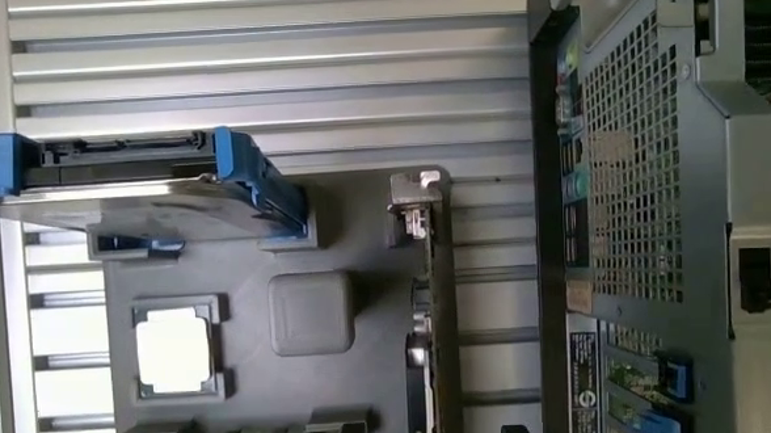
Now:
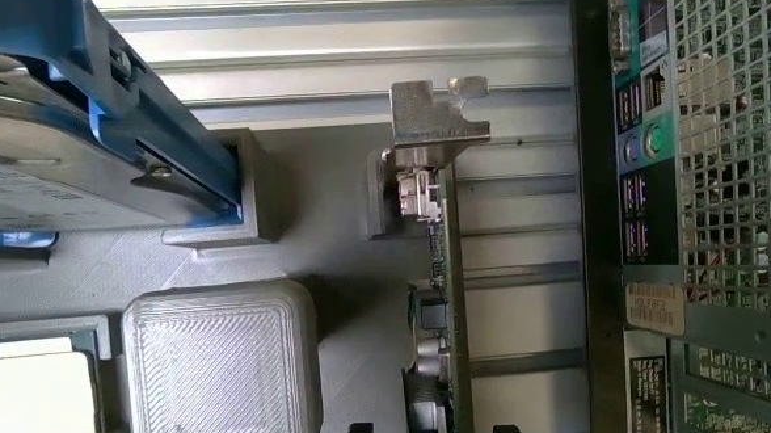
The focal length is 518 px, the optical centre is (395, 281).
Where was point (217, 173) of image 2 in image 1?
[293, 207]
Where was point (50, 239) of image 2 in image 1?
[180, 245]
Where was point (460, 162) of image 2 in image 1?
[455, 194]
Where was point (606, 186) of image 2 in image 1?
[554, 213]
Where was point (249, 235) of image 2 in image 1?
[312, 245]
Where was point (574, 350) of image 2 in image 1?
[533, 327]
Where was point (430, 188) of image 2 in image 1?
[420, 220]
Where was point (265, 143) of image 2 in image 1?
[321, 181]
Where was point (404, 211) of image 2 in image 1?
[408, 231]
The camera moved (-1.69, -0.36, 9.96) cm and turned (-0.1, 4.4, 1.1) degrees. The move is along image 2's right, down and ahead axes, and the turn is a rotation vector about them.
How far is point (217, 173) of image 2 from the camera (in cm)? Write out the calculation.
Match in image 1: (293, 207)
Lens distortion: small
With the camera's turn undone = (293, 207) rotated by (0.1, -4.4, -1.1) degrees = (249, 207)
Shift in y = 207 - 173 = 34 px
Pixels from centre = 207 - 281 = -74 px
Depth = (focal length × move down - pixels from centre × move ahead) / shift = (518 × (-0.36) - (-74) × 9.96) / 34 = (-186.48 - (-737.04)) / 34 = 550.56 / 34 = 16.2 cm
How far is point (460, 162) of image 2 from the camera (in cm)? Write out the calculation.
Match in image 1: (455, 194)
Lens distortion: small
With the camera's turn undone = (455, 194) rotated by (0.1, -4.4, -1.1) degrees = (413, 193)
Shift in x = 413 - 460 = -47 px
Pixels from centre = 413 - 395 = 18 px
Depth = (focal length × move right - pixels from centre × move ahead) / shift = (518 × (-1.69) - 18 × 9.96) / (-47) = (-875.42 - 179.28) / (-47) = -1054.7 / (-47) = 22.4 cm
